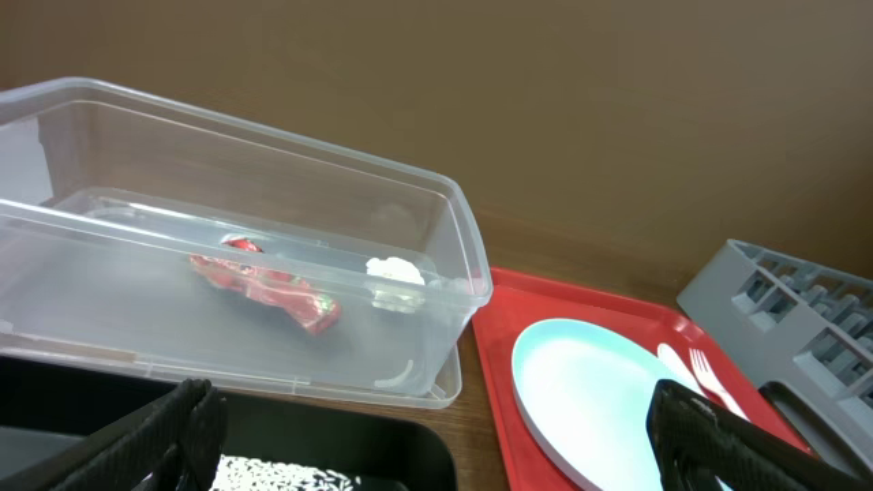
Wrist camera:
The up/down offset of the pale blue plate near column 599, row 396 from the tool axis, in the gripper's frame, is 205 mm down.
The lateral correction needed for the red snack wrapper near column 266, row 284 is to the left.
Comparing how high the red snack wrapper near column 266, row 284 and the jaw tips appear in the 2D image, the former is higher.
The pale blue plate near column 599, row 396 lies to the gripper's right.
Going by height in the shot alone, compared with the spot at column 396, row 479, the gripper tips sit higher.
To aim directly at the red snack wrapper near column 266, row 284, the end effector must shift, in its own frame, down.
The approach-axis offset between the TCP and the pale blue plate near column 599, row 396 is 208 mm.
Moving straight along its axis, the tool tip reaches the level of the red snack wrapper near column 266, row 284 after 129 mm.
